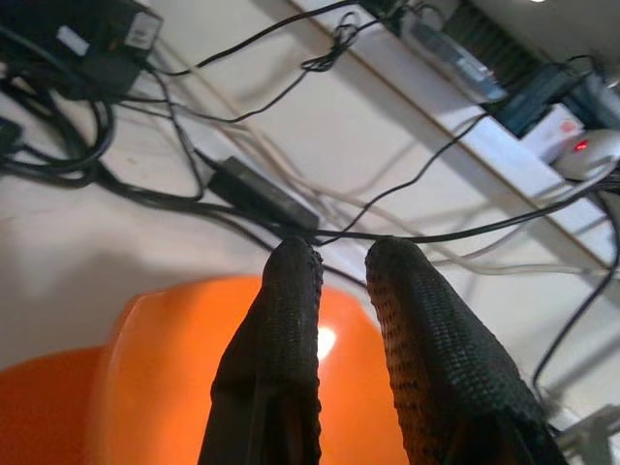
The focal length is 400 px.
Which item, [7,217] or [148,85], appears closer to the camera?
[7,217]

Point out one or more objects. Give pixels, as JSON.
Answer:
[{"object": "orange bowl", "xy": [166, 388]}]

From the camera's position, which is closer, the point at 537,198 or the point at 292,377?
the point at 292,377

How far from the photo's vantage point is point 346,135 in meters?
0.460

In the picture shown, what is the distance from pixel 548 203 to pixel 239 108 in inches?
14.28

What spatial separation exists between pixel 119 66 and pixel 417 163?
331 mm

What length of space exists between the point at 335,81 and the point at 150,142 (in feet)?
0.698

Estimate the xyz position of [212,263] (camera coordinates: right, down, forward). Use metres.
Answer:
(-0.083, 0.022, 0.330)

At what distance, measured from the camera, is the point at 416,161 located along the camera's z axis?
0.450 m

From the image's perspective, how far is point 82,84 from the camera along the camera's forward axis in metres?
0.299

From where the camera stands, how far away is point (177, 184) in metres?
0.366

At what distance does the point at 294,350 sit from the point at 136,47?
421 millimetres

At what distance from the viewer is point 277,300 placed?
7.3 centimetres

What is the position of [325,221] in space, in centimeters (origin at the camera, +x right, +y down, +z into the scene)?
(1.8, -2.1, 48.1)

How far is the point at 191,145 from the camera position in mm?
420

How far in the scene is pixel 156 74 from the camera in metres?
0.445

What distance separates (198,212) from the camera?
1.183 ft

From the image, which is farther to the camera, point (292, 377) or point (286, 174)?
point (286, 174)
